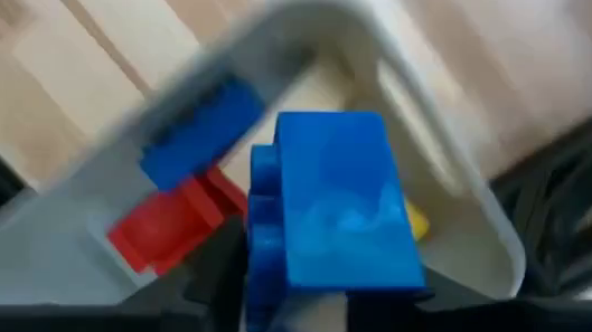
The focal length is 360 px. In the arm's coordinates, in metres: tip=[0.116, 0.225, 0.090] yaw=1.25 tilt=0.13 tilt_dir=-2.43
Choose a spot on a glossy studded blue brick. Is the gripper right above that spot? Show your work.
Glossy studded blue brick: pixel (331, 205)
Going straight down, the gripper lands at: (289, 229)
Error right in the picture ≈ 0.008 m
Error up in the picture ≈ 0.025 m
Picture right, in the arm's axes = (cos(yaw), sin(yaw)) = (cos(1.25), sin(1.25)) = (0.315, 0.949)
Picture up, in the arm's axes = (-sin(yaw), cos(yaw)) = (-0.949, 0.315)
Move = error right × picture right + error up × picture up = 0.008 × (0.315, 0.949) + 0.025 × (-0.949, 0.315) = (-0.021, 0.015) m
New position = tip + move = (0.116, 0.225) + (-0.021, 0.015) = (0.095, 0.240) m
Distance to move = √((-0.021)² + 0.015²) = 0.026 m
Lined up (within 0.02 m)? 0.026 ≥ 0.02, so no
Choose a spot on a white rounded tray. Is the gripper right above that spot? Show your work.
White rounded tray: pixel (449, 177)
Going straight down, the gripper lands at: (289, 229)
Error right in the picture ≈ 0.087 m
Error up in the picture ≈ -0.013 m, ignoring height (the point only appears above the landing spot because of the viewpoint)
Picture right, in the arm's axes = (cos(yaw), sin(yaw)) = (cos(1.25), sin(1.25)) = (0.315, 0.949)
Picture up, in the arm's axes = (-sin(yaw), cos(yaw)) = (-0.949, 0.315)
Move = error right × picture right + error up × picture up = 0.087 × (0.315, 0.949) + (-0.013) × (-0.949, 0.315) = (0.040, 0.078) m
New position = tip + move = (0.116, 0.225) + (0.040, 0.078) = (0.156, 0.303) m
Distance to move = √(0.040² + 0.078²) = 0.088 m
Lined up (within 0.02 m)? 0.088 ≥ 0.02, so no
